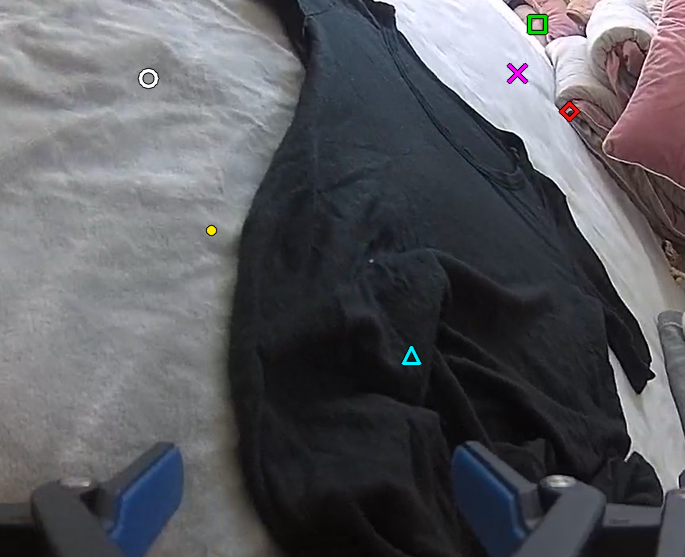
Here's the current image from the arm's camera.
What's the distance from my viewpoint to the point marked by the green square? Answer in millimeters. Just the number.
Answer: 1955
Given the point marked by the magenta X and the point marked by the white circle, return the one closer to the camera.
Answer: point marked by the white circle
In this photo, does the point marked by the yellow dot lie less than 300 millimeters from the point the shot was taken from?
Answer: yes
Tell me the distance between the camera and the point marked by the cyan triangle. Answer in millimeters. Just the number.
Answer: 236
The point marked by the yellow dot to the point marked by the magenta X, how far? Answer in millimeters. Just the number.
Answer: 882
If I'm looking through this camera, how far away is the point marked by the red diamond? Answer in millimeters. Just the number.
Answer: 1075
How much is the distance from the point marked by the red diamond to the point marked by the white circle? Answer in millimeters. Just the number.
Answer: 1016
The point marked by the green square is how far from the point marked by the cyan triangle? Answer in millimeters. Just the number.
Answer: 2091
